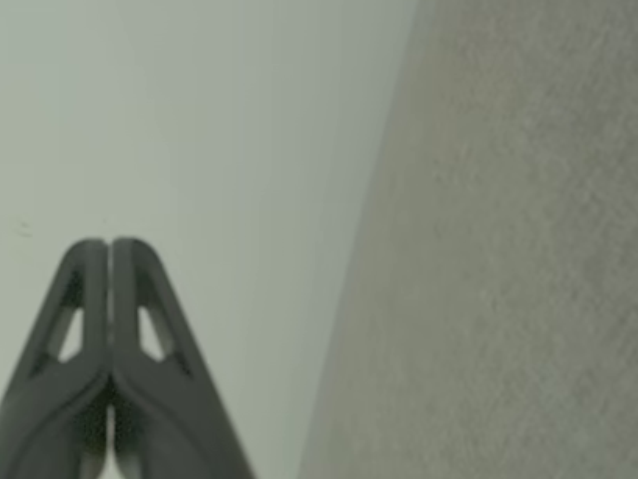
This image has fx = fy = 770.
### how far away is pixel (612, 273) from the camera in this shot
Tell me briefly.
Somewhere near 9.5 inches.

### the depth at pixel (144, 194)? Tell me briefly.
Depth: 26.4 inches.

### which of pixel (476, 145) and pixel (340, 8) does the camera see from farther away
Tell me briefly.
Probably pixel (340, 8).

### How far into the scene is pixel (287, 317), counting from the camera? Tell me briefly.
Somewhere near 31.2 inches.

